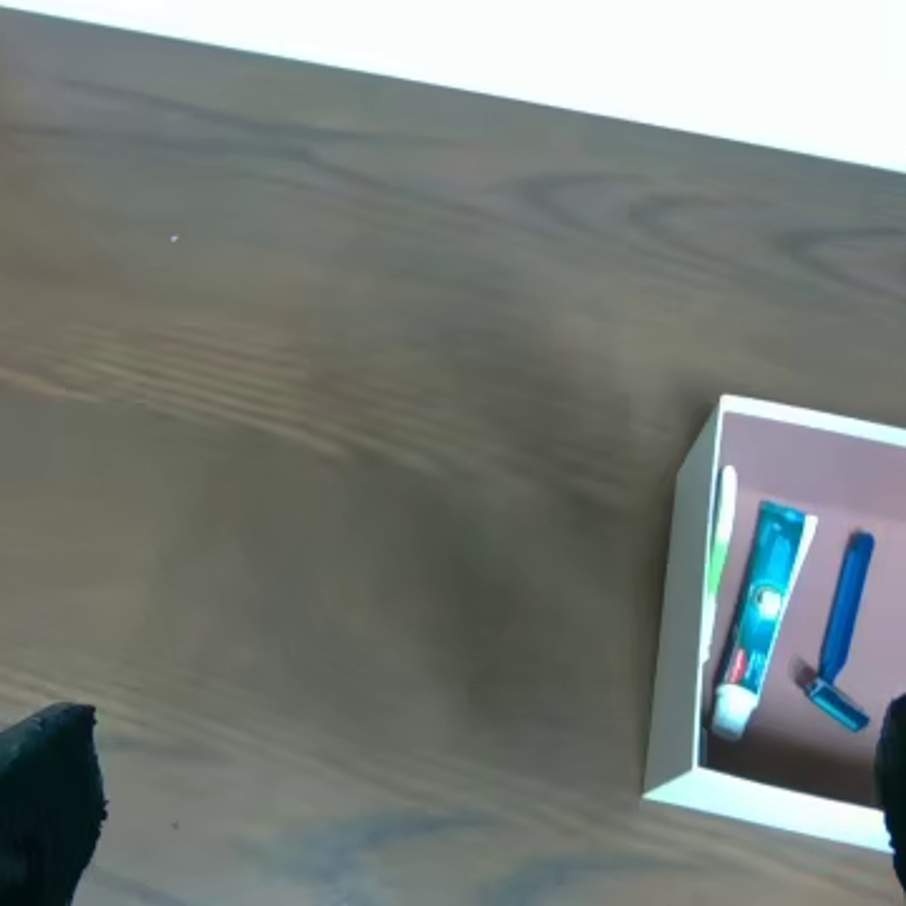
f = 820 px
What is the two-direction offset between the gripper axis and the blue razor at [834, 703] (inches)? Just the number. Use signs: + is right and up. 7.5, -9.3
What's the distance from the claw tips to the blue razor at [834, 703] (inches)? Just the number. 15.7
